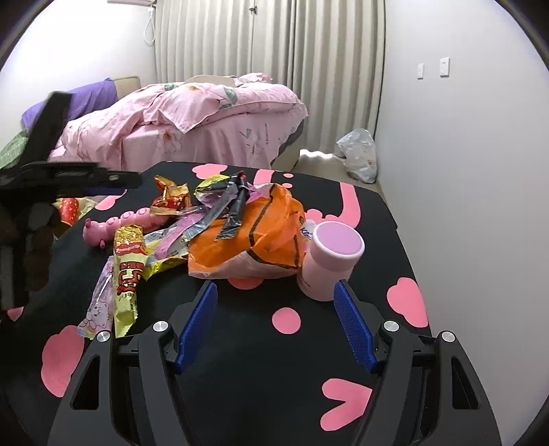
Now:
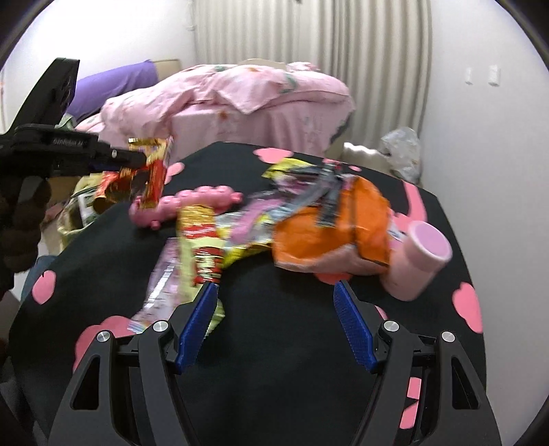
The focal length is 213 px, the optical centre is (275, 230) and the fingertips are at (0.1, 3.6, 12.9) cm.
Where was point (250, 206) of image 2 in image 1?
[175, 223]
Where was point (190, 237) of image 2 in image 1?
[119, 254]
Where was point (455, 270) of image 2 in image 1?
[395, 267]
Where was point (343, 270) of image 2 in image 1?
[246, 275]
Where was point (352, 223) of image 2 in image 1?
[253, 230]
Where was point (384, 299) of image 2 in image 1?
[302, 300]
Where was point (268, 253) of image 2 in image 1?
[186, 264]
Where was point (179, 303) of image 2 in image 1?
[112, 310]
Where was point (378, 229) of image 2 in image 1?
[279, 233]
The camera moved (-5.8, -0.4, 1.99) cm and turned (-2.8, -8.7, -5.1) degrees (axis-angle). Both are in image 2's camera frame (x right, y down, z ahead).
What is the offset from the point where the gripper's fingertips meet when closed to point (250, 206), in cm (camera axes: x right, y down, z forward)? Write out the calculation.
Match in image 1: (175, 223)
Lens distortion: too large to triangulate
Depth ≈ 24.5 cm
Right of the camera = (x − centre x) × depth ÷ focal length = (250 − 275) × 24.5 ÷ 213 = -2.9 cm
Down from the camera = (y − centre y) × depth ÷ focal length = (206 − 230) × 24.5 ÷ 213 = -2.8 cm
From the fingertips = (right, down, depth) − fingertips = (-2.9, -2.8, 24.5) − (0.1, 3.6, 12.9) = (-3.0, -6.4, 11.6) cm
If I closed now, would that point be between the fingertips? no
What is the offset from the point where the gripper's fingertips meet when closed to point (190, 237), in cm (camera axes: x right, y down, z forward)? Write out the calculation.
Match in image 1: (119, 254)
Lens distortion: too large to triangulate
Depth ≈ 17.7 cm
Right of the camera ≈ -7.5 cm
Down from the camera ≈ 0.6 cm
From the fingertips = (right, down, depth) − fingertips = (-7.5, 0.6, 17.7) − (0.1, 3.6, 12.9) = (-7.6, -3.0, 4.8) cm
If I closed now, would that point be between the fingertips? no
